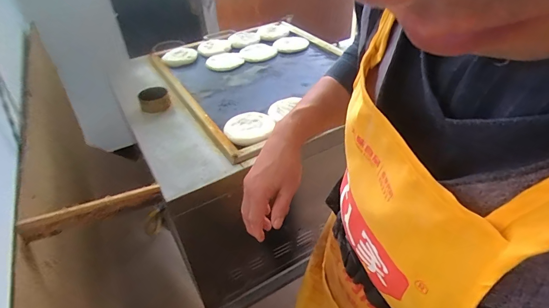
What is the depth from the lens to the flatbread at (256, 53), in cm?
127.7
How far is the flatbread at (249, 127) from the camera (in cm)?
87.9
